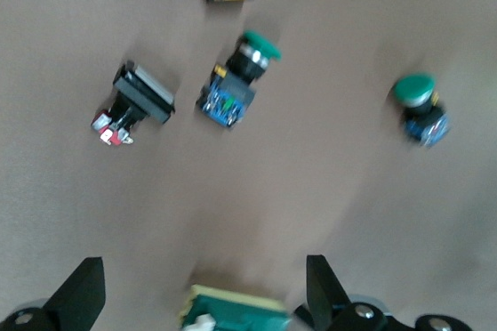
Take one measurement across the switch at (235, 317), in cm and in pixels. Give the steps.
Real size ≈ 12.4 cm
Edges: (179, 316), (290, 319)
Size in pixels = √((290 - 179)² + (319 - 316)²) = 111 px
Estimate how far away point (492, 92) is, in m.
0.420
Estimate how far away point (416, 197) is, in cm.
43.5
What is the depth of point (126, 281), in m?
0.341
